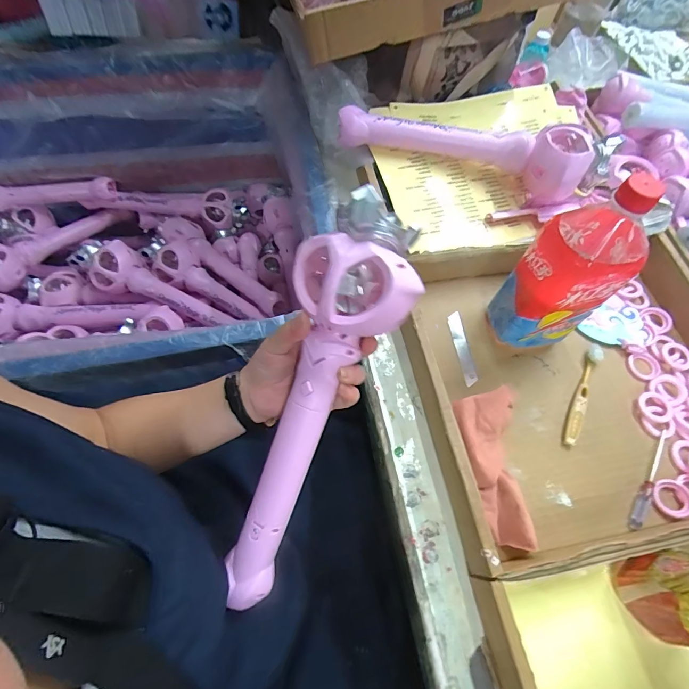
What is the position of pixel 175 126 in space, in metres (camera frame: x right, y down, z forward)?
(-0.335, -0.431, 0.774)

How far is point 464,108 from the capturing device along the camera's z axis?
0.60 m

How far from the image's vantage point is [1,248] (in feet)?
2.43

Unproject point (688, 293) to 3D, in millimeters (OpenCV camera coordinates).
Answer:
(433, -64, 491)

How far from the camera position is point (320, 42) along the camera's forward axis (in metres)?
0.49

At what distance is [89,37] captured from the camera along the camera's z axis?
668 mm

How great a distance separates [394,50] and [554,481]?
22.85 inches

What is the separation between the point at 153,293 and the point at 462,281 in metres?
0.56

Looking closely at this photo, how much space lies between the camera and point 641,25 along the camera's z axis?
86.3 cm

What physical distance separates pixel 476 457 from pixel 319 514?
0.23 metres

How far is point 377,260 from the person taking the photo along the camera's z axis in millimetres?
276

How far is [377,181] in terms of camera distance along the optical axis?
1.822 feet

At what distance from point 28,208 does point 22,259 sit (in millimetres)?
152

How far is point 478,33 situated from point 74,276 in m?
0.82

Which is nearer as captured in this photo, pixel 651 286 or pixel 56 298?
pixel 651 286

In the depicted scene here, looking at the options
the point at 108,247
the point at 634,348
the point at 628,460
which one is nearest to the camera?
the point at 628,460

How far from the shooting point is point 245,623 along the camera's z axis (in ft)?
1.15

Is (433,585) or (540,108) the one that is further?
(540,108)

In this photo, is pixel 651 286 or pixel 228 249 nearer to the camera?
pixel 651 286

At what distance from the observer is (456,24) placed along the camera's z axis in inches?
20.29

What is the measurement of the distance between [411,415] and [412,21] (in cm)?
48.8

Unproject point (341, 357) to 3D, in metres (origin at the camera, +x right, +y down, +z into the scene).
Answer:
(-0.002, 0.010, 0.304)

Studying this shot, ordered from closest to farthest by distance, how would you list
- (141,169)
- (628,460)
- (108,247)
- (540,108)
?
(628,460), (540,108), (108,247), (141,169)
